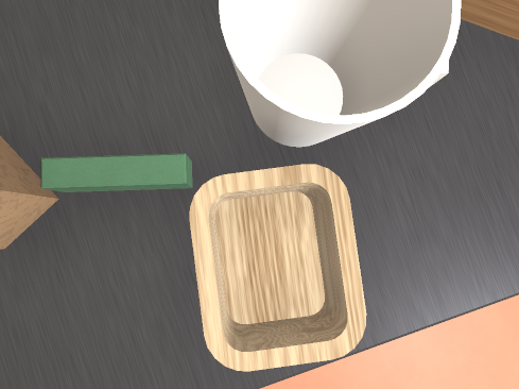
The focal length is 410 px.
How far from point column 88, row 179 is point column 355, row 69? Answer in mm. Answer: about 150 mm
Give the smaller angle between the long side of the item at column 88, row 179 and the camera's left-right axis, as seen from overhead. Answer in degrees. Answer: about 2°
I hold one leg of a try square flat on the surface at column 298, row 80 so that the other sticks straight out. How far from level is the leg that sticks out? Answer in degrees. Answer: about 90°
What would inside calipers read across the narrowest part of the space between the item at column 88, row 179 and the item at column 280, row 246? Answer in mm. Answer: about 11 mm
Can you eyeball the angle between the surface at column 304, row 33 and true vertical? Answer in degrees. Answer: about 7°
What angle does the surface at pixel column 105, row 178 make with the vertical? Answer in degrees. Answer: about 90°
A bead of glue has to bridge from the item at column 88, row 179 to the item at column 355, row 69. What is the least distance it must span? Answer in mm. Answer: about 40 mm
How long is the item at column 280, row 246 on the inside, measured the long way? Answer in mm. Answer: about 69 mm
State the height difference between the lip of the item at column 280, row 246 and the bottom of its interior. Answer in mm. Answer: about 50 mm
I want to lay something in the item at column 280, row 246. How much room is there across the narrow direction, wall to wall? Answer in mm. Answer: about 55 mm
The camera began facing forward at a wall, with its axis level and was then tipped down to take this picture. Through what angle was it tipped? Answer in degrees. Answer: about 85°
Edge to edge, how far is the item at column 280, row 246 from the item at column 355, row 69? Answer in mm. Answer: about 12 mm
